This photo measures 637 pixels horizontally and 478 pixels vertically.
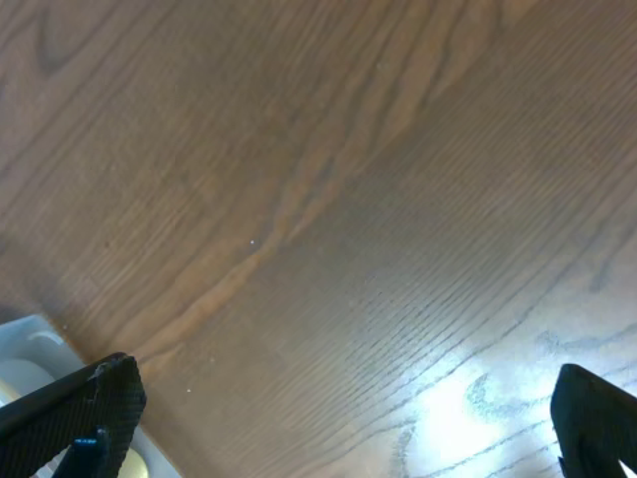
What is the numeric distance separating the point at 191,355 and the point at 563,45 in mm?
381

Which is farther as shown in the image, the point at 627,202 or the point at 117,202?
the point at 117,202

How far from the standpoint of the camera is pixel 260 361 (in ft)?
1.24

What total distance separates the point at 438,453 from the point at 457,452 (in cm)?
1.5

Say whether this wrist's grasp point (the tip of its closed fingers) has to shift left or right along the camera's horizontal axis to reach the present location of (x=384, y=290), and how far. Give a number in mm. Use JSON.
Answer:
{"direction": "right", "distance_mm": 47}

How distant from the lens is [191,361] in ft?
1.30

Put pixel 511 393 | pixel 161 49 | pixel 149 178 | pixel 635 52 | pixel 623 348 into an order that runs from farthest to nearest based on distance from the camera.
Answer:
1. pixel 149 178
2. pixel 161 49
3. pixel 511 393
4. pixel 623 348
5. pixel 635 52

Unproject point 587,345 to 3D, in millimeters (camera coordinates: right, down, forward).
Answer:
(196, 78, 302)

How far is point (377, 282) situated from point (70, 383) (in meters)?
0.27

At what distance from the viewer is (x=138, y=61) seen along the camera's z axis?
35.6 centimetres

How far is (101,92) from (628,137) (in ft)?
1.32

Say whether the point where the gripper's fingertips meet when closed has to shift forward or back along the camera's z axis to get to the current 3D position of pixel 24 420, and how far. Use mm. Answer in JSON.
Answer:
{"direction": "back", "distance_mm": 23}

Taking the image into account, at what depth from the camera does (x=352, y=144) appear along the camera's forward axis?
0.32 m

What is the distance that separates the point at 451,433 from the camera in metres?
0.34

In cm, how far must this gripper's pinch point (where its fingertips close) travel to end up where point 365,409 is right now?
28.9

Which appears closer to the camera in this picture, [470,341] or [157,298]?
[470,341]

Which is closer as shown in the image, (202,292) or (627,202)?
(627,202)

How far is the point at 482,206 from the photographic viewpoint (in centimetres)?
30.4

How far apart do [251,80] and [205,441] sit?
12.88 inches

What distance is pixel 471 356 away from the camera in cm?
32.7

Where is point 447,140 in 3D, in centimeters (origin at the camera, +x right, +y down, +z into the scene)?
(9.3, -7.1, 30.2)

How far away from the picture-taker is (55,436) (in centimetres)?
7.5

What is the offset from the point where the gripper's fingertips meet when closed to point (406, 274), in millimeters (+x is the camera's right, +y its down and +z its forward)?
(63, -7, 234)

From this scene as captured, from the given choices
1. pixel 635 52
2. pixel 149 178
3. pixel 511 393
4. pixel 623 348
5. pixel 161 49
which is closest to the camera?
pixel 635 52

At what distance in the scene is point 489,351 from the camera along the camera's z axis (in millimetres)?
322

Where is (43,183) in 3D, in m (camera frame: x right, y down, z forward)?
(-0.251, -0.050, 0.404)

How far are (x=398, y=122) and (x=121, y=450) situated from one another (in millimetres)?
270
